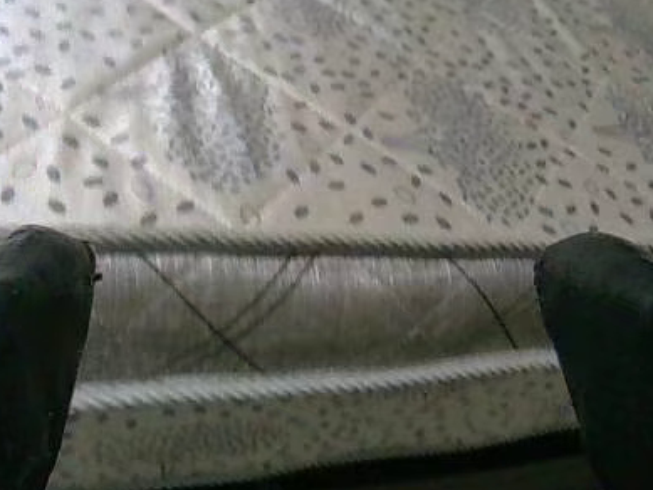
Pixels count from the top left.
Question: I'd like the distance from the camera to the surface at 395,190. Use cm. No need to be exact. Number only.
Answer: 34

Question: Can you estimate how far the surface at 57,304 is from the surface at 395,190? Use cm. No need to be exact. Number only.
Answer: 27

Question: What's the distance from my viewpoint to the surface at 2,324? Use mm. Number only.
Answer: 67

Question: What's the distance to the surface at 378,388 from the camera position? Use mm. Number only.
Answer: 347

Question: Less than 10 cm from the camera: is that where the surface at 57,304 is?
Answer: yes

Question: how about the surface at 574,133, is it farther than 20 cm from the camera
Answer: yes

